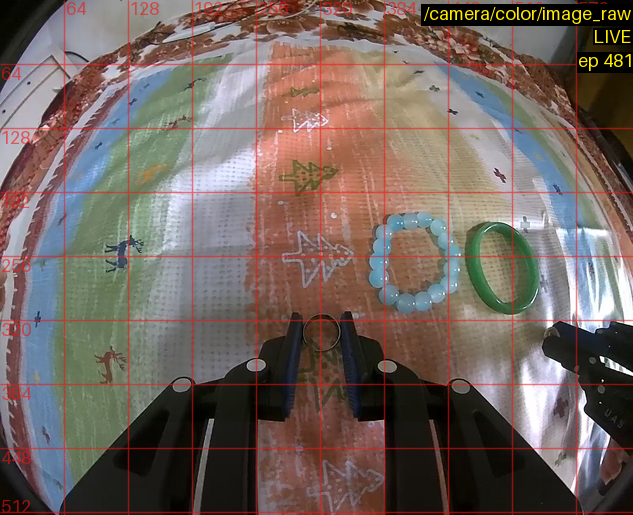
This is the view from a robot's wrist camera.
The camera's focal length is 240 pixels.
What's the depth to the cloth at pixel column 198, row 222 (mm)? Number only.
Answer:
147
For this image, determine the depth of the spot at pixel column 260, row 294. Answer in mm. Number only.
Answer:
131
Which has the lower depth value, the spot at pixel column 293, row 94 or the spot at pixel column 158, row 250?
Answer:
spot at pixel column 158, row 250
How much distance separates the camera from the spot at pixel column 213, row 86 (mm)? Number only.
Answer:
225
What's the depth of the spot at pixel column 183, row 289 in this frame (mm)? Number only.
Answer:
127
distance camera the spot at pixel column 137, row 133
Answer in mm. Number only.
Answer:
191
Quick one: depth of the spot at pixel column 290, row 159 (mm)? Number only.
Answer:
175
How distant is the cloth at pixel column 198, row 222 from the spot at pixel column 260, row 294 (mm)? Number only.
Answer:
68
